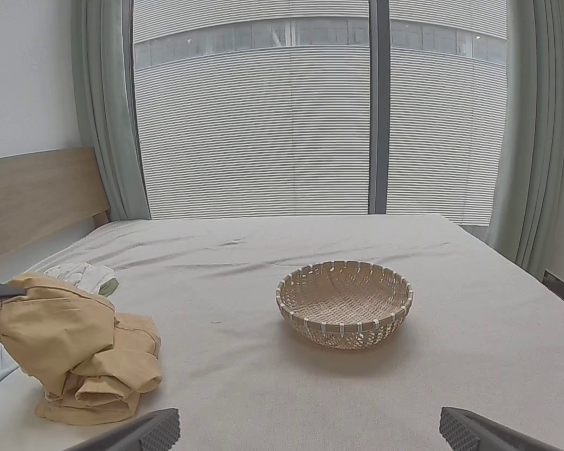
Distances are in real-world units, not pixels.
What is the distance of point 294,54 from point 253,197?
0.827 m

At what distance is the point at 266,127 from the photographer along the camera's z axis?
1564 millimetres

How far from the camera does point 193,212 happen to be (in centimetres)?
169.7

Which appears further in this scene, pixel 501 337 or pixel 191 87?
pixel 191 87

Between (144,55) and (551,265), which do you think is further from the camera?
(144,55)

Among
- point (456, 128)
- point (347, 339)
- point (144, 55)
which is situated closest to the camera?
point (347, 339)

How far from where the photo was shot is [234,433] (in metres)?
0.317

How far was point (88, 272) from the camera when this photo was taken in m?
0.791

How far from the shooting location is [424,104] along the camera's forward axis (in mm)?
1334

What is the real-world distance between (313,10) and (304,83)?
42.6 cm

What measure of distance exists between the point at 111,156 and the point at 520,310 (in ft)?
6.423

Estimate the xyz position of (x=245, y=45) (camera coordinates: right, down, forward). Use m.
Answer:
(-0.215, -1.001, 1.468)

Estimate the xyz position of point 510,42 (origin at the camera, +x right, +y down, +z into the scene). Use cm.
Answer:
(114.9, -101.9, 109.0)

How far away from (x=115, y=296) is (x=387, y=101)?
1.438 m

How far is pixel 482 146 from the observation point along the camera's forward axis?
1.324 metres

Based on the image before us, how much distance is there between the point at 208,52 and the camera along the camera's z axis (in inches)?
58.97

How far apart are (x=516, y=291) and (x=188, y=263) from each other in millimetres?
995

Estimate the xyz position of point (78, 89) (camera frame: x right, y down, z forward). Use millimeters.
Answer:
(-1206, -835, 1437)

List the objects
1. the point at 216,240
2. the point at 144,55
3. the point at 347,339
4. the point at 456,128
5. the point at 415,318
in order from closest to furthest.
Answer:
the point at 347,339 → the point at 415,318 → the point at 216,240 → the point at 456,128 → the point at 144,55

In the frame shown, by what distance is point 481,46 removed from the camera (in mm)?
1193

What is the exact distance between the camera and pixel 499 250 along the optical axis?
4.322 feet

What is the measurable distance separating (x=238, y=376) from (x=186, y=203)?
4.644ft

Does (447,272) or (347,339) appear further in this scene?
(447,272)
